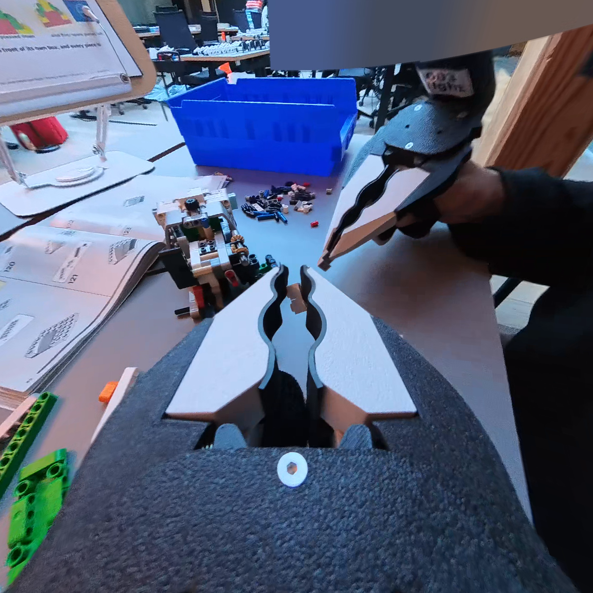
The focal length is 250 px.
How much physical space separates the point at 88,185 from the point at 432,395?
56.9 centimetres

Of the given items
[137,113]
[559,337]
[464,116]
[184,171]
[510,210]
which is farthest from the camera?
[137,113]

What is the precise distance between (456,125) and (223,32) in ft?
20.610

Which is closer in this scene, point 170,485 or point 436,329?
point 170,485

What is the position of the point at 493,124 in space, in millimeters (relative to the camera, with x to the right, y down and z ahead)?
(523, -458, 660)

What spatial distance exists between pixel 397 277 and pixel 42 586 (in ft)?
0.904

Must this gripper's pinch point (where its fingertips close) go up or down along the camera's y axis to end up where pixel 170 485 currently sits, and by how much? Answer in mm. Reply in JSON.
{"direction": "down", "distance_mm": 50}

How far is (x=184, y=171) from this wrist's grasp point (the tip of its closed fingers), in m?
0.434

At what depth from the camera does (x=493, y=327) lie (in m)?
0.218

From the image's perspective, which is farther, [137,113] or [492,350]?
[137,113]

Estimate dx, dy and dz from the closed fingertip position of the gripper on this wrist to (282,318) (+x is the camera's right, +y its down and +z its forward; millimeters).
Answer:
(-13, 35, 77)

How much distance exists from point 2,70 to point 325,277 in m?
0.449

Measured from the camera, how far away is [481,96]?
195 millimetres

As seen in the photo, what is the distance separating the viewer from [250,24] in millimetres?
3340

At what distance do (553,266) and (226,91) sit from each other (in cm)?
65.2

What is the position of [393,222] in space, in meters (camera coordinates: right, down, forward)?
(0.081, -0.062, 0.209)

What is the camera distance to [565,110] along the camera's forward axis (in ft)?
1.731

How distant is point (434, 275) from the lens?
10.34 inches

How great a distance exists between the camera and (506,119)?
0.588m

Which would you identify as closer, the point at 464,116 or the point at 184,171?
the point at 464,116

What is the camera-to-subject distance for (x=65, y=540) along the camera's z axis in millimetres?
44

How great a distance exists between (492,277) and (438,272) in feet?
3.081

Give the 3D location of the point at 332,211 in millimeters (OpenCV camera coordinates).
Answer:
(51, -121, 354)

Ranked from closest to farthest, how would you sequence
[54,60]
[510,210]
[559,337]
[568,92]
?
[559,337] < [510,210] < [54,60] < [568,92]

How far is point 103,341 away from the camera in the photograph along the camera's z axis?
0.220 m

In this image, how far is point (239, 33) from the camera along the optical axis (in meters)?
3.286

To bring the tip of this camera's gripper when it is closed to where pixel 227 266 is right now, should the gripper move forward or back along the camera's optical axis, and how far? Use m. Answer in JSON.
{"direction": "forward", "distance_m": 0.060}
